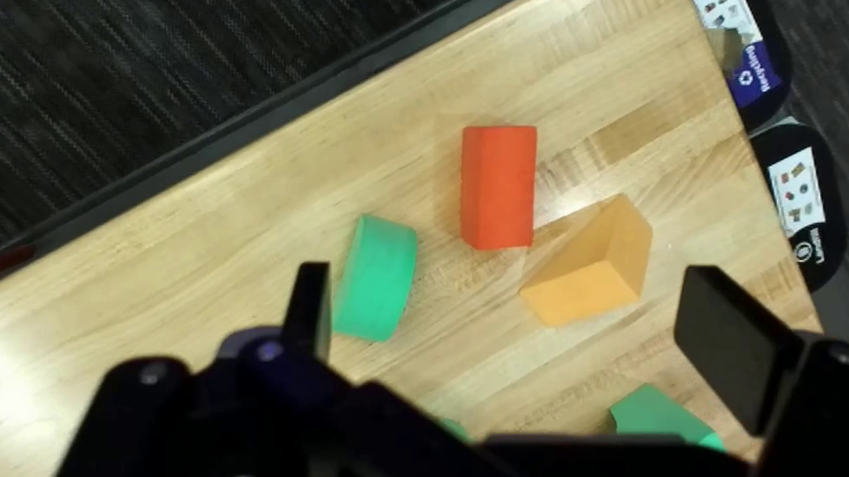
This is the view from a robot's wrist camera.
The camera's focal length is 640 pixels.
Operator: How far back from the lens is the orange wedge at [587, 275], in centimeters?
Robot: About 40.6 cm.
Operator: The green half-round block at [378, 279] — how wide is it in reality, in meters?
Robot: Something like 0.043 m.
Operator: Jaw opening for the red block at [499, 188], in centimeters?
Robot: Roughly 4.7 cm.
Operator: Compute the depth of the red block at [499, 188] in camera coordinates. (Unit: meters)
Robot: Somewhere near 0.386 m.
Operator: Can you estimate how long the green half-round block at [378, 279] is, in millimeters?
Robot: About 76 mm.
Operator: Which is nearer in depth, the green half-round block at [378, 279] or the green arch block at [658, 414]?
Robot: The green half-round block is in front.
